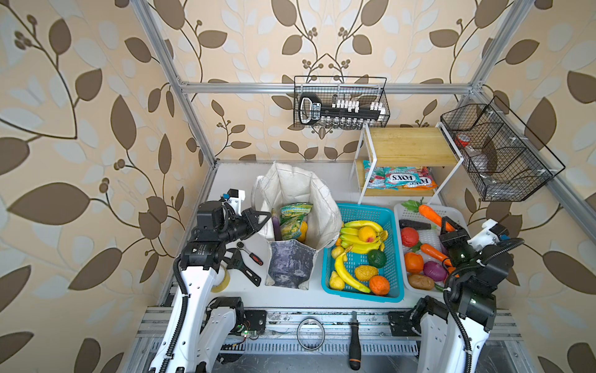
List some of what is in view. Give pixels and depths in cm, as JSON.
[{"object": "Fox's candy bag", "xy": [398, 178], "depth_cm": 88.2}, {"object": "green avocado", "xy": [377, 259], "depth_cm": 83.1}, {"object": "yellow lemon", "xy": [338, 250], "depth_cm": 86.0}, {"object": "black socket tool set", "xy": [344, 113], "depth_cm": 84.3}, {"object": "single yellow banana", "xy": [339, 264], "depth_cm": 80.5}, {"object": "white wooden two-tier shelf", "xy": [390, 162], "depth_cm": 76.2}]
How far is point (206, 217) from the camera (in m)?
0.536
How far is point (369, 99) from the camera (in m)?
0.960
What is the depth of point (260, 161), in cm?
125.2
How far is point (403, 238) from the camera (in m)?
0.884
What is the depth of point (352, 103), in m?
0.832
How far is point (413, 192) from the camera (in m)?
0.903
